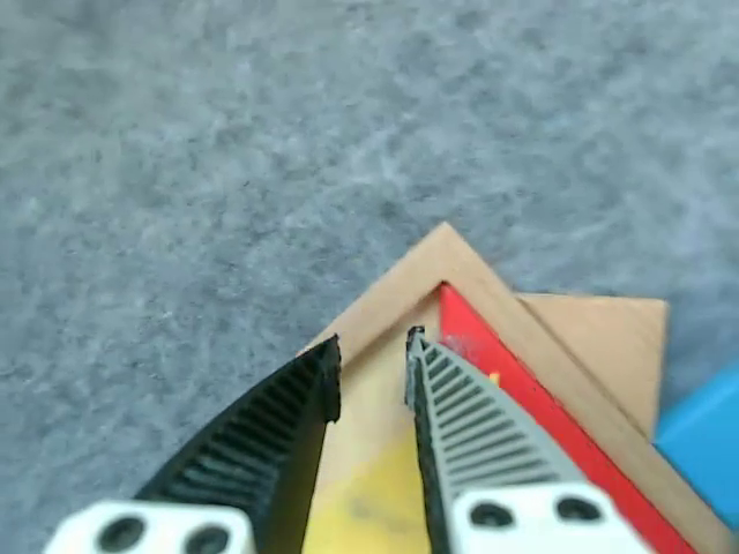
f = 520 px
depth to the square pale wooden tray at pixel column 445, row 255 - 12 cm.
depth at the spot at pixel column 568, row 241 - 13 cm.
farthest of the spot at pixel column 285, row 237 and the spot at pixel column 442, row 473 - The spot at pixel column 285, row 237.
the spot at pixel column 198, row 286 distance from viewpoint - 14 cm.
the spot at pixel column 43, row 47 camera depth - 14 cm.
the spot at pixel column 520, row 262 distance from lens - 13 cm.
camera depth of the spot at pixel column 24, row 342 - 14 cm.
